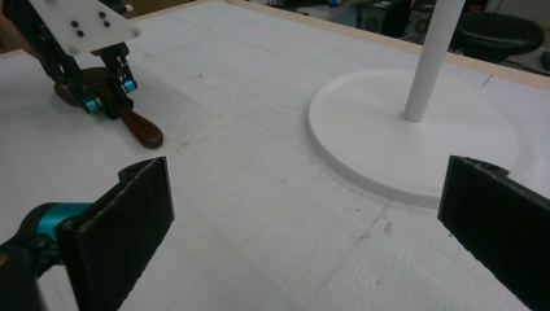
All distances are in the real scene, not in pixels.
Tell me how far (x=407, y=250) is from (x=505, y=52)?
3.661ft

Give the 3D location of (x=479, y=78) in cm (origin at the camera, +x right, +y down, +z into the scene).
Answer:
(25.9, -9.7, 35.4)

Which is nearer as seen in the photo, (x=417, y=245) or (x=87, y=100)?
(x=417, y=245)

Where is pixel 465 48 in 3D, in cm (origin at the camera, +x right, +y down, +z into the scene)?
(71.7, -40.2, 105.4)

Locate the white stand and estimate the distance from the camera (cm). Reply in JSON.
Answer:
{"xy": [415, 130], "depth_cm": 26.5}

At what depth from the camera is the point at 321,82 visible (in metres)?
0.36

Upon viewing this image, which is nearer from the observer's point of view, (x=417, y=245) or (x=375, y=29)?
(x=417, y=245)

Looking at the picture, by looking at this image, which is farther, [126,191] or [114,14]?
[114,14]

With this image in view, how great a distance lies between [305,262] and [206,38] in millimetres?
425

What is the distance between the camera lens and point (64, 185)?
0.24 metres

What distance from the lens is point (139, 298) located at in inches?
6.75

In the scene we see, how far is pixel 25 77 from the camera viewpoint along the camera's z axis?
0.40 m

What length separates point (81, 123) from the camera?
0.31 m

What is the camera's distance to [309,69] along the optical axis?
387mm

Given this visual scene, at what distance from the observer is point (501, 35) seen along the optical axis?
3.249ft

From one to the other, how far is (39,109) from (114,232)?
1.229ft

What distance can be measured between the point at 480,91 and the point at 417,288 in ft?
0.84

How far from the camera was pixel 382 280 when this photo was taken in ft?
0.57
